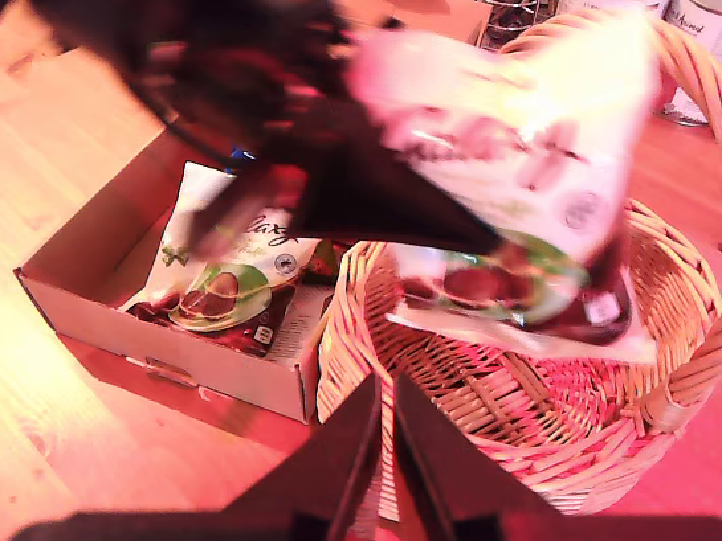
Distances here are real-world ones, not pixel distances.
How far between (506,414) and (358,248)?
0.151m

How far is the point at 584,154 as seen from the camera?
200 millimetres

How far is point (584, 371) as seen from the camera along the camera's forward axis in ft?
1.227

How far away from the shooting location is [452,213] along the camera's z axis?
228mm

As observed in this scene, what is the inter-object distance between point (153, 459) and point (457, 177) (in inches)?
10.41

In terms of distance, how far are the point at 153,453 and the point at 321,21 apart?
10.75 inches

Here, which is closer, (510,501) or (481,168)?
(510,501)

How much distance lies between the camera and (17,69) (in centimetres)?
63.6

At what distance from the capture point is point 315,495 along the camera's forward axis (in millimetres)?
82

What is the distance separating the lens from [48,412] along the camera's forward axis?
1.271ft

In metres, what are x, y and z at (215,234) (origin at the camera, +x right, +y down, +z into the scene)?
(-0.047, -0.012, 0.194)

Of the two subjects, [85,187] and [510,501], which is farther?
[85,187]

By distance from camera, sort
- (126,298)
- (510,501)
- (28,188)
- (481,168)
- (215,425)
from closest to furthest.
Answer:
(510,501) < (481,168) < (215,425) < (126,298) < (28,188)

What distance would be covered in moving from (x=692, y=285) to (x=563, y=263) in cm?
12.3

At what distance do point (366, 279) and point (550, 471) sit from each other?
4.85 inches

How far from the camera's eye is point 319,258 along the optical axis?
43.6 centimetres

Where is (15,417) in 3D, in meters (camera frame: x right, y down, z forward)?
(-0.217, 0.092, 0.385)

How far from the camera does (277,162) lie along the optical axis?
217mm

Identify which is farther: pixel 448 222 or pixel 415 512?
pixel 448 222

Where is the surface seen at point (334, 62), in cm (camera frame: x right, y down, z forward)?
(-1.0, -7.8, 22.4)

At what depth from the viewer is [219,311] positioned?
1.295 ft

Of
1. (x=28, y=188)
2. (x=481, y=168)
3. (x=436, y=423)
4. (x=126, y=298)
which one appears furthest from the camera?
(x=28, y=188)

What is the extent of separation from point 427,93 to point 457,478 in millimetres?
163
